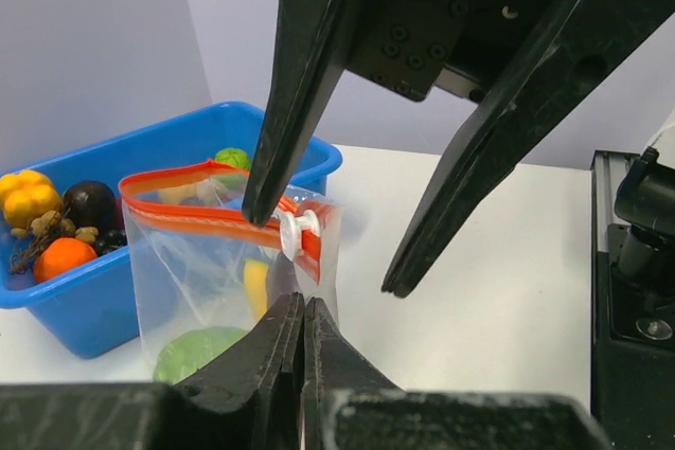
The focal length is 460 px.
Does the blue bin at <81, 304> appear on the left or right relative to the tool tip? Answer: Left, that's it.
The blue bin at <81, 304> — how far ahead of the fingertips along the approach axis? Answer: Around 0.154 m to go.
